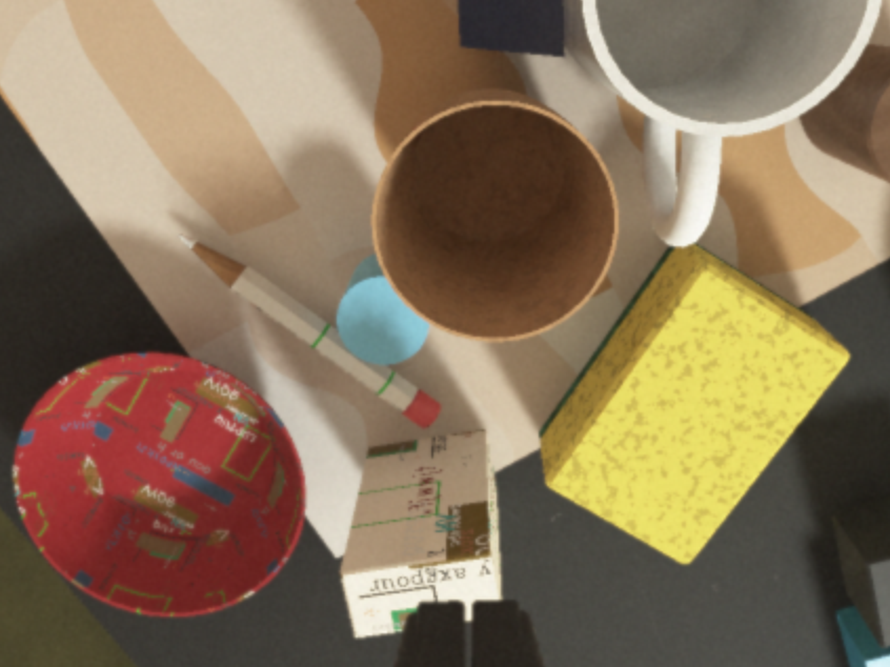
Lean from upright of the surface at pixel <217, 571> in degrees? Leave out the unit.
30
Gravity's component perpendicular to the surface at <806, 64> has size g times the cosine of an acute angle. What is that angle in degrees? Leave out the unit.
90
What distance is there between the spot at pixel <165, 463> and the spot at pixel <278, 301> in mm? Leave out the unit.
80
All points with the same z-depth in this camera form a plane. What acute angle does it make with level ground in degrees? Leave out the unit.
19
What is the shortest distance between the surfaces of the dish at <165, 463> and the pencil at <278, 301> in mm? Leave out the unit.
23
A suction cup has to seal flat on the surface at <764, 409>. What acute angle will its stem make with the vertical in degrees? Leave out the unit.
0
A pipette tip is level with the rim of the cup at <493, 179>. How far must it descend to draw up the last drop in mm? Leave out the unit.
85
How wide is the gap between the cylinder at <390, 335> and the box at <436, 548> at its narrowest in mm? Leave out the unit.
42
